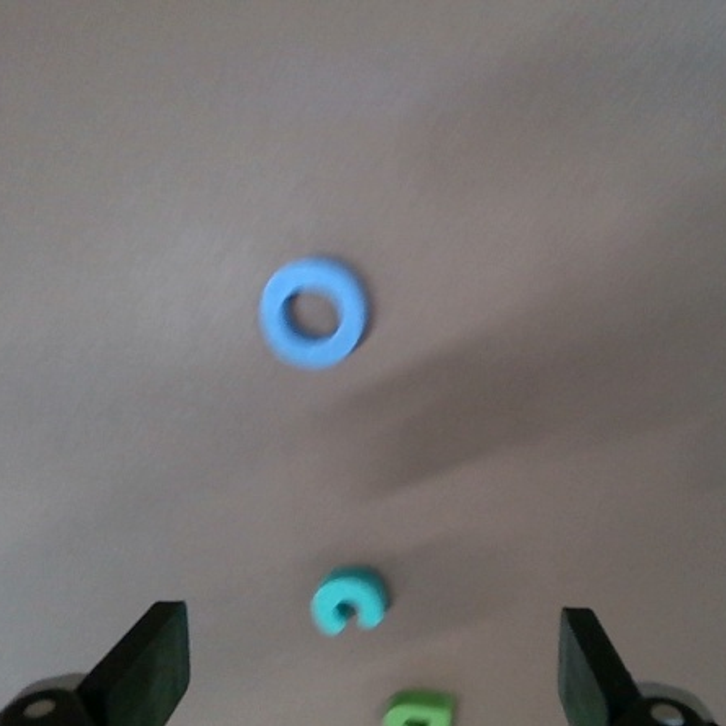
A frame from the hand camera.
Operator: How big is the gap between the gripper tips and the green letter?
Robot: approx. 96mm
